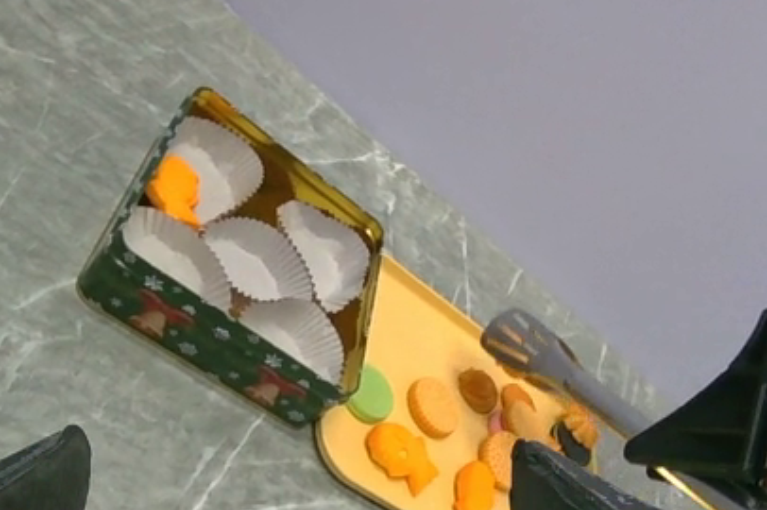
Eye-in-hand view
**How far must the end effector move forward until its tips are level with the pale orange cookie located at x=431, y=403, in mm?**
Approx. 257 millimetres.

**I need to center on the pale orange cookie located at x=431, y=403. Shift left or right?**
Right.

**If you want to line up with the orange fish cookie located at x=397, y=450, is it a left or a right move?**
Right.

**Would the gripper still be short of the orange fish cookie located at x=397, y=450 after advancing 400 millimetres in the direction it points? True or false?**
False.

